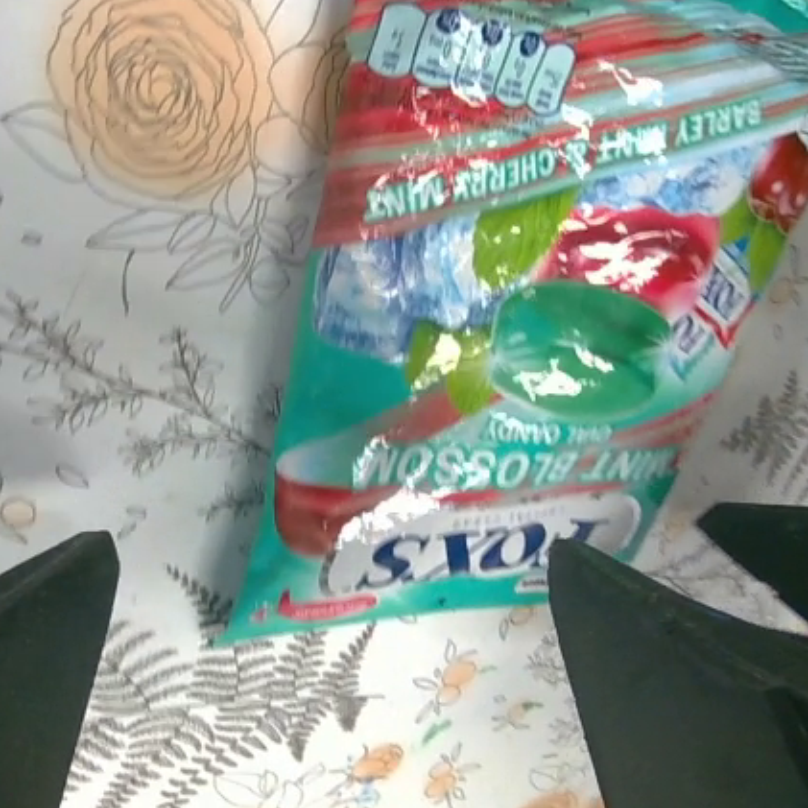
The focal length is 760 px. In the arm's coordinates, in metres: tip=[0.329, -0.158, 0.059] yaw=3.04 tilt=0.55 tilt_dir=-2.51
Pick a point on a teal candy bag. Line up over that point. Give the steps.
Teal candy bag: pixel (570, 181)
Where the gripper would land: (289, 498)
Gap right in the image ~ 0.060 m
Gap up in the image ~ 0.064 m
Image right, in the arm's axes = (cos(yaw), sin(yaw)) = (cos(3.04), sin(3.04)) = (-0.995, 0.101)
Image up, in the arm's axes = (-sin(yaw), cos(yaw)) = (-0.101, -0.995)
Move = gap right * image right + gap up * image up = 0.060 * (-0.995, 0.101) + 0.064 * (-0.101, -0.995) = (-0.066, -0.058) m
Goal = tip + move = (0.329, -0.158) + (-0.066, -0.058) = (0.263, -0.216) m
Distance to move = sqrt((-0.066)**2 + (-0.058)**2) = 0.088 m
Lined up before the move (within 0.02 m)? 0.088 >= 0.02, so no
